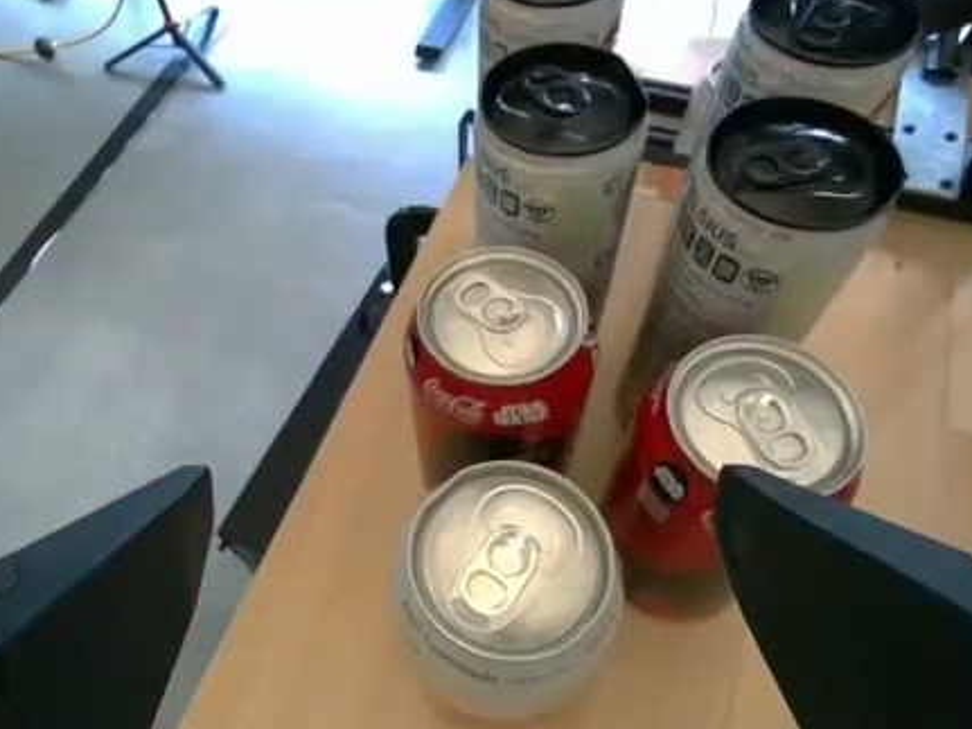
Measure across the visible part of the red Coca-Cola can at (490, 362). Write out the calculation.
True size: about 5.8 cm
Endpoints: (411, 374), (594, 347)
Size in pixels = sqrt((594 - 411)^2 + (374 - 347)^2) = 185 px
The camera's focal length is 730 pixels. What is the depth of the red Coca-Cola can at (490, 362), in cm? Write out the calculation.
Distance = focal length * true size / size in pixels = 730 * 5.8 / 185 = 22.9 cm
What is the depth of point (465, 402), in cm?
22.5
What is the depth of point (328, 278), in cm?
158.7
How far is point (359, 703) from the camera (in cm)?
28.8
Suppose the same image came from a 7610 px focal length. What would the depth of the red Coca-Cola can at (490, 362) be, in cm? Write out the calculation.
Distance = focal length * true size / size in pixels = 7610 * 5.8 / 185 = 238.6 cm
